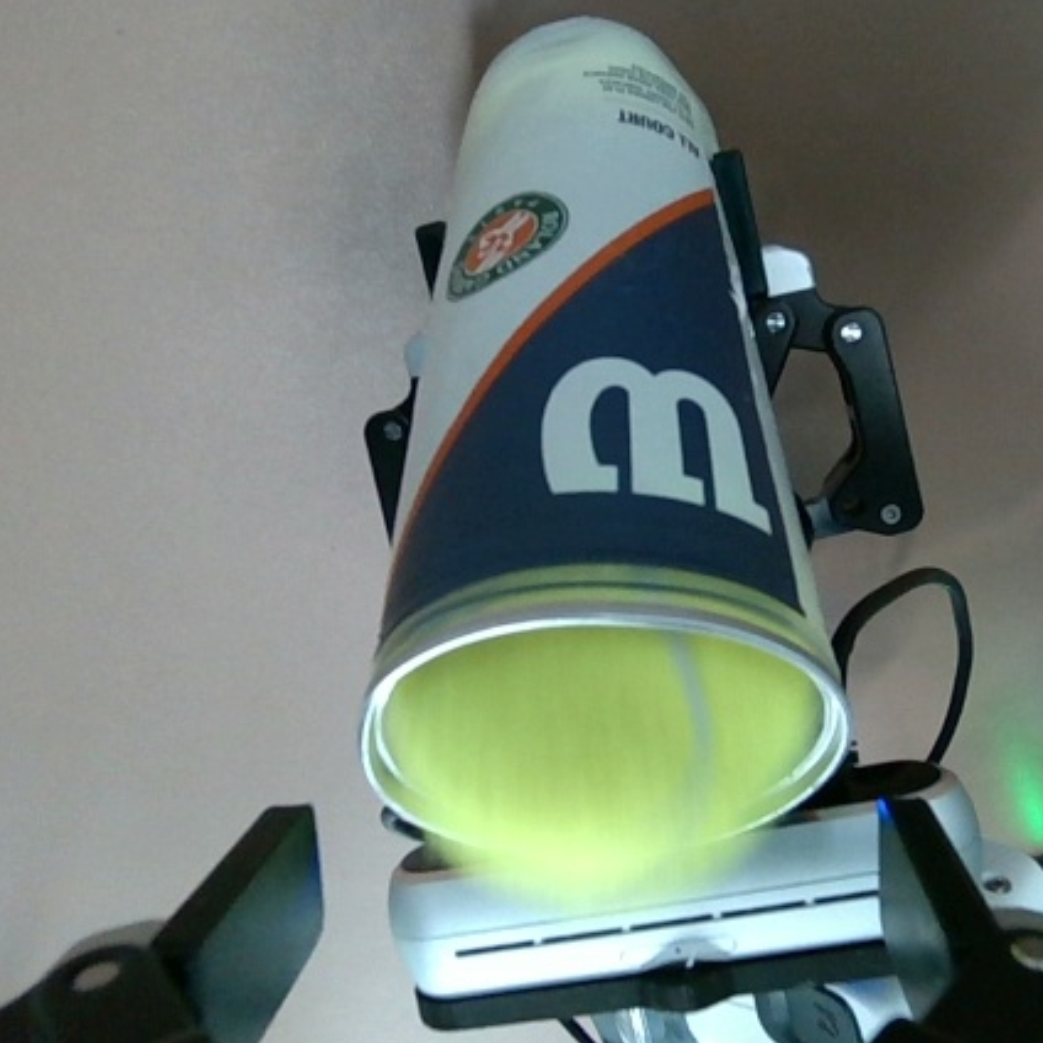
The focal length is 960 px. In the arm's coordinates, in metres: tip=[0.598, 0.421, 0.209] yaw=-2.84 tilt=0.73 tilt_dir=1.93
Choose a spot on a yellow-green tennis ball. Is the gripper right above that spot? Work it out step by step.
Yellow-green tennis ball: at (586, 763)
Spot straight below the gripper: (602, 817)
Error right in the image ≈ -0.002 m
Error up in the image ≈ 0.015 m
Image right, in the arm's axes = (cos(yaw), sin(yaw)) = (cos(-2.84), sin(-2.84)) = (-0.955, -0.297)
Image up, in the arm's axes = (-sin(yaw), cos(yaw)) = (0.297, -0.955)
Move = error right * image right + error up * image up = -0.002 * (-0.955, -0.297) + 0.015 * (0.297, -0.955) = (0.006, -0.014) m
Goal = tip + move = (0.598, 0.421) + (0.006, -0.014) = (0.604, 0.407) m
Distance to move = sqrt(0.006^2 + (-0.014)^2) = 0.015 m
Lined up (within 0.02 m)? 0.015 < 0.02, so yes
